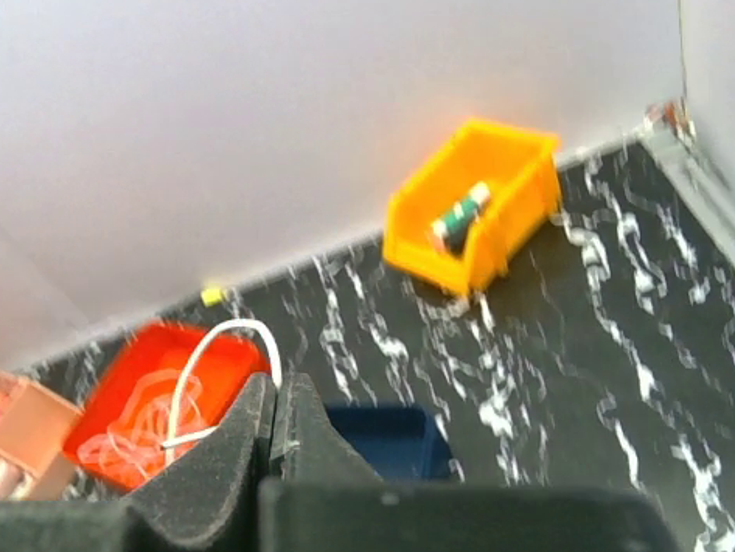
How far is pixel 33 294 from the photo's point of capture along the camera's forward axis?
863mm

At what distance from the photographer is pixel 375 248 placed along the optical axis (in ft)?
2.662

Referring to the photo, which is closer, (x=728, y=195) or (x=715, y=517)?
(x=715, y=517)

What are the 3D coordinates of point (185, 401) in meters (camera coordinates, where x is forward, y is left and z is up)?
(0.742, 0.206, -0.142)

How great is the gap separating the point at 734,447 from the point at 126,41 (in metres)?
0.643

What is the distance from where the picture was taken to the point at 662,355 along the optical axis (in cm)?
58.5

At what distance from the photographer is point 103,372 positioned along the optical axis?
0.846 meters

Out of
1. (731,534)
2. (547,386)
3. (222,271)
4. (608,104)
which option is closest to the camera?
(731,534)

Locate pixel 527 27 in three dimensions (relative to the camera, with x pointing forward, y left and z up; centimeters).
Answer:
(70.8, -16.0, 25.1)

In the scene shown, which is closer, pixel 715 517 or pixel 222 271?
pixel 715 517

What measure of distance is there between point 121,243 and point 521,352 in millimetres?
498

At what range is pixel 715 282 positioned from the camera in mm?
615

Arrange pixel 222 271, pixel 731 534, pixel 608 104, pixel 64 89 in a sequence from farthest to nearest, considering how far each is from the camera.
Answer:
pixel 222 271 > pixel 608 104 > pixel 64 89 > pixel 731 534

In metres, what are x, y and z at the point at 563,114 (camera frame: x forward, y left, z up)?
(0.782, -0.217, 0.180)

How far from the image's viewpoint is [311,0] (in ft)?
2.169

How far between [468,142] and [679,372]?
333 millimetres

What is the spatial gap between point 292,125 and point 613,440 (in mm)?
452

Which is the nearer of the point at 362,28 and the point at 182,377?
the point at 362,28

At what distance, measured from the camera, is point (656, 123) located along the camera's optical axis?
2.586 feet

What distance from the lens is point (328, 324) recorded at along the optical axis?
0.753 meters

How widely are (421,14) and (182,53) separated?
0.795 feet

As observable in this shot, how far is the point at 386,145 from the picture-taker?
30.61 inches

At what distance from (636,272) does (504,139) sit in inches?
7.82
